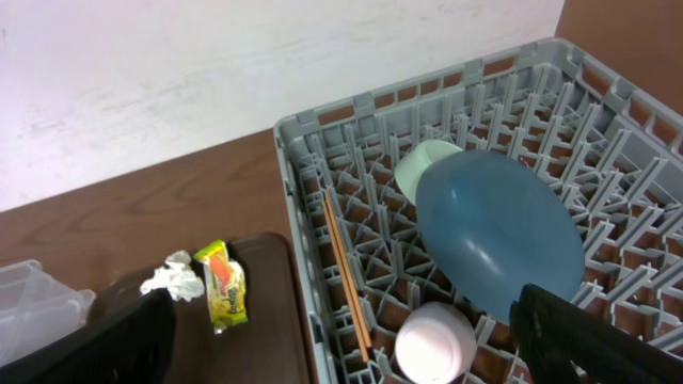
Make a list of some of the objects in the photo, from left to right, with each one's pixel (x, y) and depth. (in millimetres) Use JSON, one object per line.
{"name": "clear plastic container", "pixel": [37, 310], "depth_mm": 430}
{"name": "crumpled white paper", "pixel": [177, 276], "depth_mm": 476}
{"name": "yellow snack packet", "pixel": [224, 277], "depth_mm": 484}
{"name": "dark brown tray", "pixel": [271, 348], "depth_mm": 425}
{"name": "wooden chopstick", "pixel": [348, 285], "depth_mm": 433}
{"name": "white cup", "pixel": [408, 172], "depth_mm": 429}
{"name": "white cup", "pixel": [435, 344], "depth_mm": 299}
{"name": "gray plastic dish rack", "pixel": [607, 149], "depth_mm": 477}

